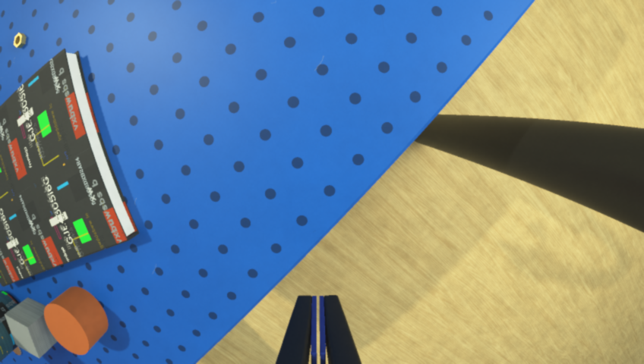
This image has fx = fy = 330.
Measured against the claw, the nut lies left.
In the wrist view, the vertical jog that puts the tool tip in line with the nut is 14.6 cm up.
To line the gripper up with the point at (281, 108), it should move 1.8 cm to the left and 8.1 cm up.
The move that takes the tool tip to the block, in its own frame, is 22.6 cm to the left, 6.9 cm down and 2.9 cm forward.
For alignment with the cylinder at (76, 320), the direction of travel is left.
